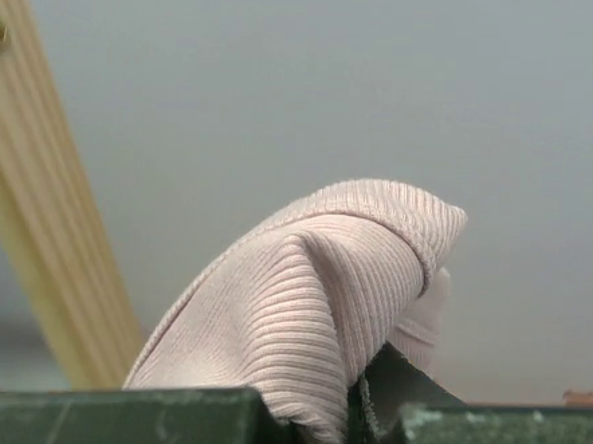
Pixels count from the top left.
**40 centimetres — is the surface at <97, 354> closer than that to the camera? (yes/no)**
Yes

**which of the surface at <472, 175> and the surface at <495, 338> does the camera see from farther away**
The surface at <495, 338> is the more distant one.

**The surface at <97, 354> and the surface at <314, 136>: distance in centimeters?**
It's about 30.1 centimetres.

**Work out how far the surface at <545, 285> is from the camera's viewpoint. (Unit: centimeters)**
The depth is 52.6 centimetres.

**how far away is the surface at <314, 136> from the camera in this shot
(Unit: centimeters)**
50.2 centimetres or so.

